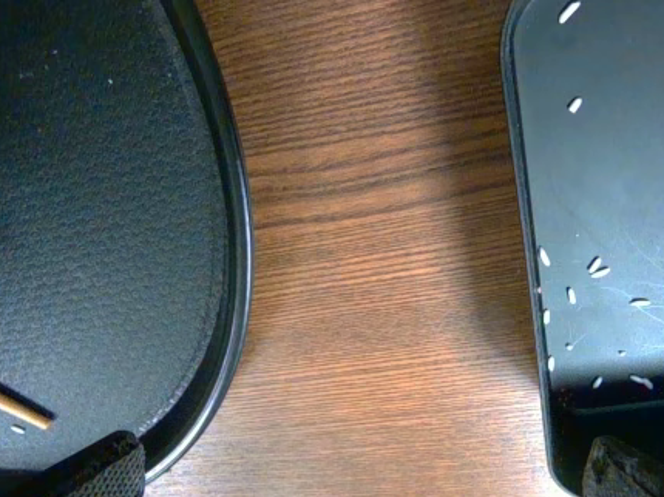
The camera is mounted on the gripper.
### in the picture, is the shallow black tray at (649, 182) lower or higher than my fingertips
Higher.

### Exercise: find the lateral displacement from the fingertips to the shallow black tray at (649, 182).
Right: 98 mm.

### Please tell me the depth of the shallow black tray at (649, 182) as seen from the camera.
Approximately 171 mm.

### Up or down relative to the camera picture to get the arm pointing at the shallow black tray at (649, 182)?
Up.

